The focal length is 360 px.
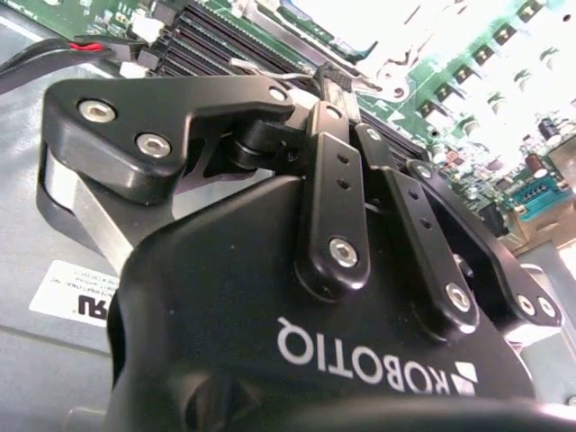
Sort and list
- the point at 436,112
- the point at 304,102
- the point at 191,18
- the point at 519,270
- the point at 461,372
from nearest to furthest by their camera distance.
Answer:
the point at 461,372 < the point at 519,270 < the point at 304,102 < the point at 191,18 < the point at 436,112

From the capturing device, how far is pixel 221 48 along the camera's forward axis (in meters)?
0.154

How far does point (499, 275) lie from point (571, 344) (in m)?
0.112

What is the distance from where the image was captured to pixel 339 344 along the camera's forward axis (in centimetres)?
5.8

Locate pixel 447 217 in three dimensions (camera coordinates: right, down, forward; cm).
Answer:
(4.6, 0.1, 10.2)

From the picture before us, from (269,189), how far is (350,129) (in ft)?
0.167

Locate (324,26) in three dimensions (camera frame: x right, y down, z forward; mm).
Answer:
(15, -75, 142)

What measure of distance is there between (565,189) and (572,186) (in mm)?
29

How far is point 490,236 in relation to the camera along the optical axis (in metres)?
0.101

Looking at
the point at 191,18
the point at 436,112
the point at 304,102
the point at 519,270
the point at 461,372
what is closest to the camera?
the point at 461,372

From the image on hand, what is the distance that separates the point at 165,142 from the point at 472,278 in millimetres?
83

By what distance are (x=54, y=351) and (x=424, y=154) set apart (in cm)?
17.6

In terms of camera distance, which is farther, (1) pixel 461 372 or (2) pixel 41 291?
(2) pixel 41 291

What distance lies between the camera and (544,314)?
8.5cm

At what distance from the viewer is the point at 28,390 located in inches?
3.40

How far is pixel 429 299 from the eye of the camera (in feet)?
0.220

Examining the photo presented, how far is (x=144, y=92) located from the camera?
79 mm

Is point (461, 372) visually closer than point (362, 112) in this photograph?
Yes

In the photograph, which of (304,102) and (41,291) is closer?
(41,291)

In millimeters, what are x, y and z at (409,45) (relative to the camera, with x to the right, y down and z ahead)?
(50, -70, 146)

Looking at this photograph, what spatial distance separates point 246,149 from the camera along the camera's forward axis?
0.105 meters

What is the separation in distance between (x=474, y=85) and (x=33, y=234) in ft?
0.589

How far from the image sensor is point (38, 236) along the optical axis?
107mm
